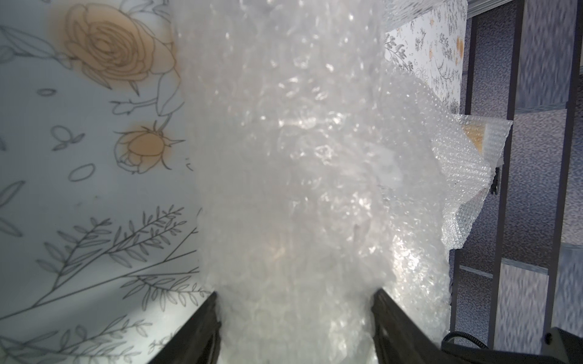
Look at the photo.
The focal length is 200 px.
Could you tell me how far apart the spot at pixel 480,273 and the spot at pixel 517,310 really are?
~10.1 centimetres
How far away does the spot at pixel 498,236 sit from the point where this was shot?
~55.0 centimetres
Using depth, how far is the spot at pixel 522,51 from the spot at pixel 125,239?
~83.6 centimetres
So how far is the spot at pixel 144,144 from the spot at pixel 56,326?
~7.1 centimetres
Compare the spot at pixel 517,310 with the spot at pixel 144,144: which one is closer to the camera?
the spot at pixel 144,144
